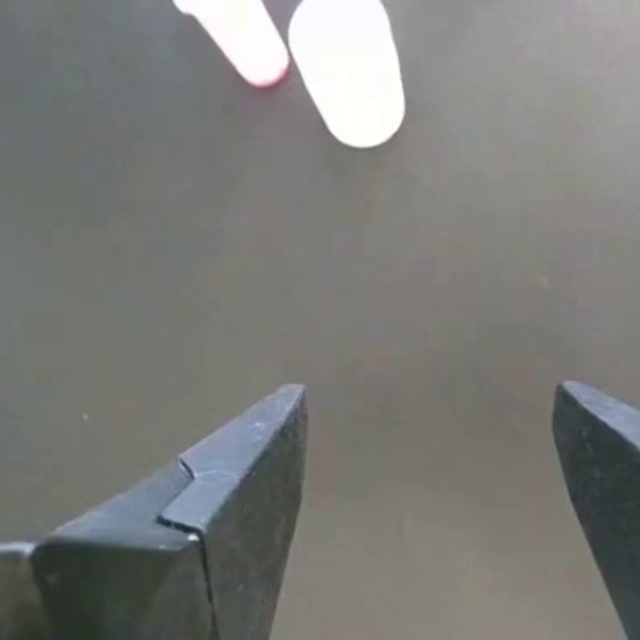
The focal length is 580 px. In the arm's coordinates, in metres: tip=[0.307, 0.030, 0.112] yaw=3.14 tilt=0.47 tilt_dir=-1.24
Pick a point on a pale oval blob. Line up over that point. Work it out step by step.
Pale oval blob: at (344, 47)
Spot straight below the gripper: (468, 393)
Offset right in the image ≈ -0.035 m
Offset up in the image ≈ 0.109 m
Image right, in the arm's axes = (cos(yaw), sin(yaw)) = (cos(3.14), sin(3.14)) = (-1.000, 0.002)
Image up, in the arm's axes = (-sin(yaw), cos(yaw)) = (-0.002, -1.000)
Move = offset right × image right + offset up × image up = -0.035 × (-1.000, 0.002) + 0.109 × (-0.002, -1.000) = (0.035, -0.109) m
New position = tip + move = (0.307, 0.030) + (0.035, -0.109) = (0.342, -0.079) m
Distance to move = √(0.035² + (-0.109)²) = 0.114 m
Lined up already (within 0.02 m)? 0.114 ≥ 0.02, so no
